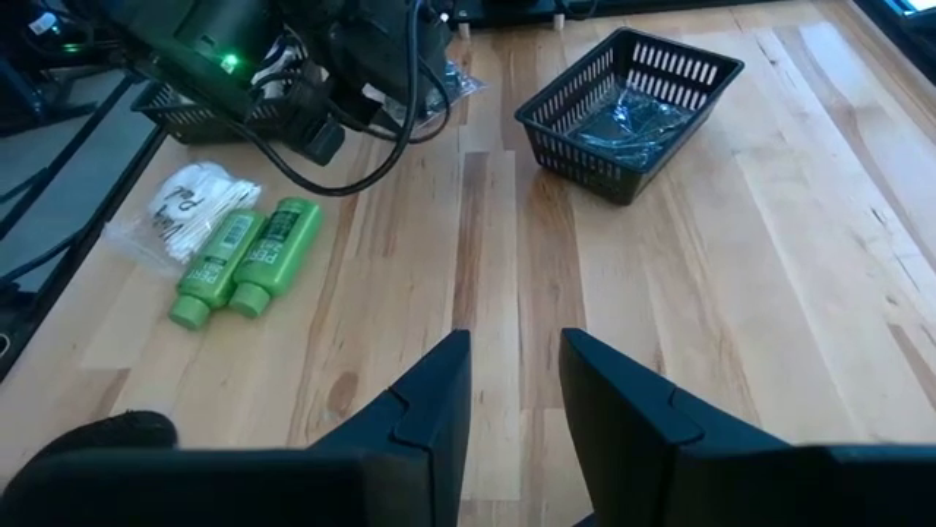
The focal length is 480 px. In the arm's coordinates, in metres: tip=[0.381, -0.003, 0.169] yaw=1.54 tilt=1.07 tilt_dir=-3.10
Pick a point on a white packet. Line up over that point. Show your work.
White packet: pixel (164, 234)
Spot straight below the gripper: (541, 520)
Offset right in the picture ≈ -0.280 m
Offset up in the picture ≈ 0.203 m
Picture right, in the arm's axes = (cos(yaw), sin(yaw)) = (cos(1.54), sin(1.54)) = (0.031, 1.000)
Picture up, in the arm's axes = (-sin(yaw), cos(yaw)) = (-1.000, 0.031)
Move = offset right × picture right + offset up × picture up = -0.280 × (0.031, 1.000) + 0.203 × (-1.000, 0.031) = (-0.212, -0.274) m
Target = tip + move = (0.381, -0.003) + (-0.212, -0.274) = (0.169, -0.277) m
Distance to move = √((-0.212)² + (-0.274)²) = 0.346 m
Already lined up (within 0.02 m)? 0.346 ≥ 0.02, so no
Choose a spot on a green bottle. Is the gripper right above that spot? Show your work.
Green bottle: pixel (265, 273)
Spot straight below the gripper: (541, 520)
Offset right in the picture ≈ -0.178 m
Offset up in the picture ≈ 0.153 m
Picture right, in the arm's axes = (cos(yaw), sin(yaw)) = (cos(1.54), sin(1.54)) = (0.031, 1.000)
Picture up, in the arm's axes = (-sin(yaw), cos(yaw)) = (-1.000, 0.031)
Move = offset right × picture right + offset up × picture up = -0.178 × (0.031, 1.000) + 0.153 × (-1.000, 0.031) = (-0.159, -0.173) m
Target = tip + move = (0.381, -0.003) + (-0.159, -0.173) = (0.222, -0.176) m
Distance to move = √((-0.159)² + (-0.173)²) = 0.235 m
Lined up (within 0.02 m)? 0.235 ≥ 0.02, so no
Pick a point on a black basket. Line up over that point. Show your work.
Black basket: pixel (680, 73)
Spot straight below the gripper: (541, 520)
Offset right in the picture ≈ 0.147 m
Offset up in the picture ≈ 0.326 m
Picture right, in the arm's axes = (cos(yaw), sin(yaw)) = (cos(1.54), sin(1.54)) = (0.031, 1.000)
Picture up, in the arm's axes = (-sin(yaw), cos(yaw)) = (-1.000, 0.031)
Move = offset right × picture right + offset up × picture up = 0.147 × (0.031, 1.000) + 0.326 × (-1.000, 0.031) = (-0.321, 0.157) m
Target = tip + move = (0.381, -0.003) + (-0.321, 0.157) = (0.060, 0.154) m
Distance to move = √((-0.321)² + 0.157²) = 0.357 m
Already lined up (within 0.02 m)? 0.357 ≥ 0.02, so no
